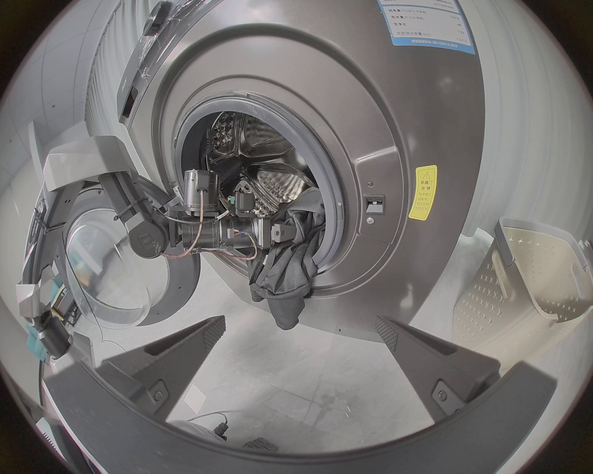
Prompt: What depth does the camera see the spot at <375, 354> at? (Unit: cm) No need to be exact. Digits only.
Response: 38

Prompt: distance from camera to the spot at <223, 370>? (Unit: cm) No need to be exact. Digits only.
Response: 44

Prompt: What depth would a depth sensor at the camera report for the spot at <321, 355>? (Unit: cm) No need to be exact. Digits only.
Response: 42

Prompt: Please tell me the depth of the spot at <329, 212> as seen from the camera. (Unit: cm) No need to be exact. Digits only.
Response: 18

